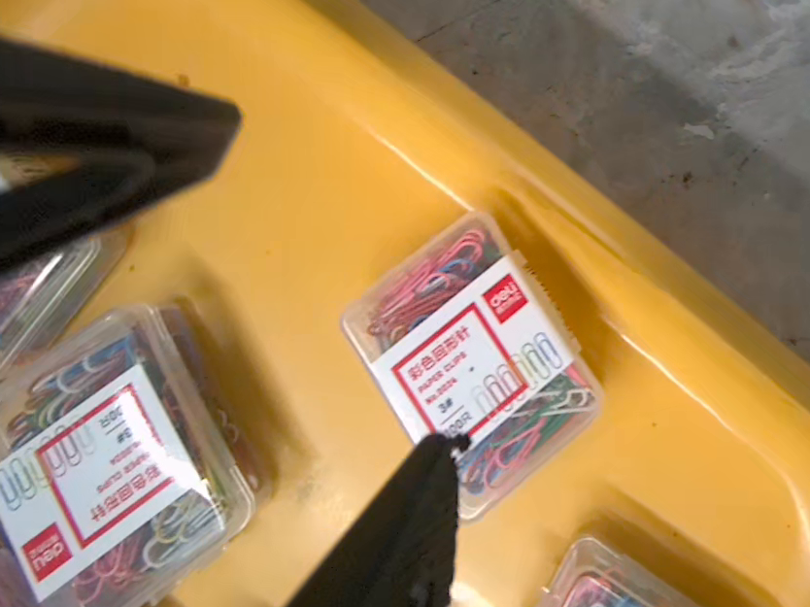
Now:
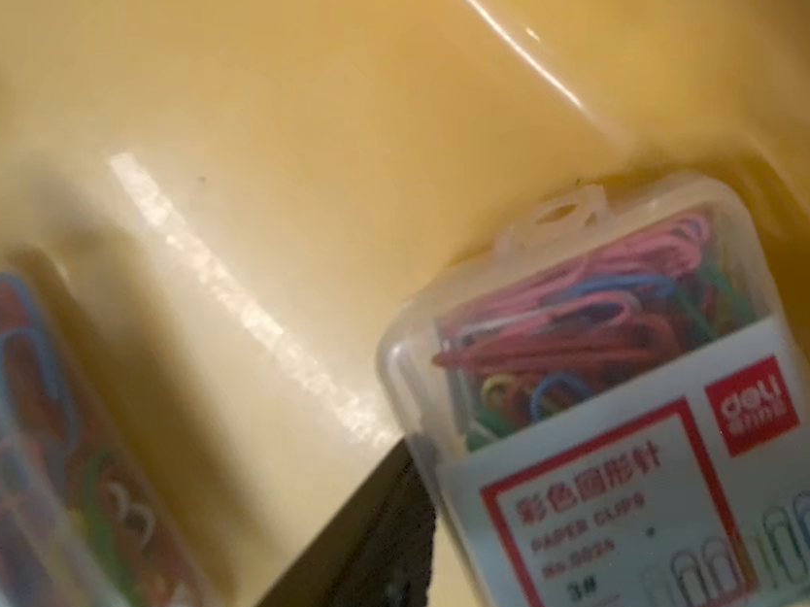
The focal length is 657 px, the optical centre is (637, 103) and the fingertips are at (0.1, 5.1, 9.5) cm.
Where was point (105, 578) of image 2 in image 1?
[227, 450]
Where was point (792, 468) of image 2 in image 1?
[529, 323]
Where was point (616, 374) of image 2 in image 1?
[443, 301]
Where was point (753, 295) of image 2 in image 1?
[499, 251]
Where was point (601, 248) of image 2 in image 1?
[435, 251]
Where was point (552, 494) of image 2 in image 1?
[423, 362]
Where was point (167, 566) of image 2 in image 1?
[247, 455]
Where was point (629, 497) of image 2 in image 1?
[458, 355]
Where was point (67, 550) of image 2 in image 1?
[209, 433]
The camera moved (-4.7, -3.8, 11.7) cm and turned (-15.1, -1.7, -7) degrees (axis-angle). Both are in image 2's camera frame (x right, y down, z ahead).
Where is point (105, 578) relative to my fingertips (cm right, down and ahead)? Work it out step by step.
In image 1: (227, 450)
Lens distortion: small
With the camera's turn undone = (227, 450) rotated by (15.1, 1.7, 7) degrees = (261, 204)
Parallax in y = 204 - 578 = -374 px
Pixels from centre = 204 - 103 = 101 px
Depth = (focal length * move down - pixels from centre * move ahead) / parallax = (657 * (-3.8) - 101 * 11.7) / (-374) = (-2496.6 - 1181.7) / (-374) = -3678.3 / (-374) = 9.8 cm
Right of the camera ~ -8.0 cm
Down from the camera ~ 6.7 cm
Offset = (right, down, depth) - fingertips = (-8.0, 6.7, 9.8) - (0.1, 5.1, 9.5) = (-8.1, 1.6, 0.3) cm
Would closing now pinch that exact spot? no
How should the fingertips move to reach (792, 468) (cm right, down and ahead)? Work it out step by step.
In image 1: (529, 323)
Lens distortion: small
With the camera's turn undone = (529, 323) rotated by (15.1, 1.7, 7) degrees = (539, 129)
Parallax in y = 129 - 468 = -339 px
Pixels from centre = 129 - 103 = 26 px
Depth = (focal length * move down - pixels from centre * move ahead) / parallax = (657 * (-3.8) - 26 * 11.7) / (-339) = (-2496.6 - 304.2) / (-339) = -2800.8 / (-339) = 8.3 cm
Right of the camera ~ 1.9 cm
Down from the camera ~ 4.3 cm
Offset = (right, down, depth) - fingertips = (1.9, 4.3, 8.3) - (0.1, 5.1, 9.5) = (1.8, -0.8, -1.2) cm
Would closing now pinch that exact spot? maybe
